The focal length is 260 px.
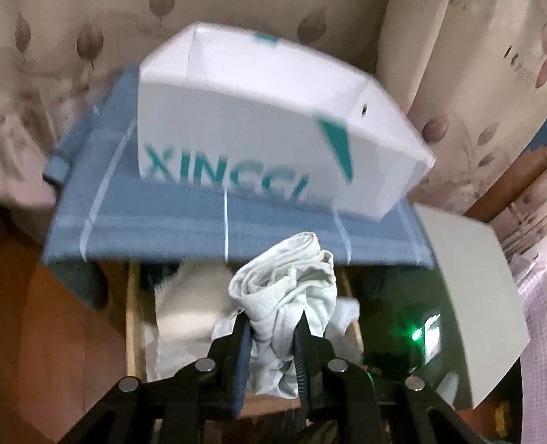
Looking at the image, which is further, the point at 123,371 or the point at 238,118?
the point at 123,371

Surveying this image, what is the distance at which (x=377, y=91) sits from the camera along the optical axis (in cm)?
33.4

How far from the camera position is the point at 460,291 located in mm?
358

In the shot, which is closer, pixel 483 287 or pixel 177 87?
pixel 177 87

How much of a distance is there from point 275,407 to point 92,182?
0.313 metres

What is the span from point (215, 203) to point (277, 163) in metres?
0.072

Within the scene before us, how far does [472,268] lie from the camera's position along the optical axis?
1.357ft

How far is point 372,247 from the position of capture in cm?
27.5

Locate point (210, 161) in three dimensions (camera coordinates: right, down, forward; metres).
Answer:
(-0.055, -0.054, 0.214)

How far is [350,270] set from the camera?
1.485ft

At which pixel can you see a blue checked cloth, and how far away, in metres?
[191, 226], 0.213 metres

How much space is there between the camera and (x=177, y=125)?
182 mm

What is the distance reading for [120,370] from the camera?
1.525 ft

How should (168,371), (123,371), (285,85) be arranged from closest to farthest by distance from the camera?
(168,371)
(285,85)
(123,371)

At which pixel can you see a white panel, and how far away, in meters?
(477, 292), 0.375 meters

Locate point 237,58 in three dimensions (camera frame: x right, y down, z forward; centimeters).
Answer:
(-5.2, -24.5, 31.9)

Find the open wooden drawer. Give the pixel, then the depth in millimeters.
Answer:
[131, 326], 279 millimeters

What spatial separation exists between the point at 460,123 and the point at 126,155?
2.101 ft

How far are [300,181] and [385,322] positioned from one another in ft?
1.316

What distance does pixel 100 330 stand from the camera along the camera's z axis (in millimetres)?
500
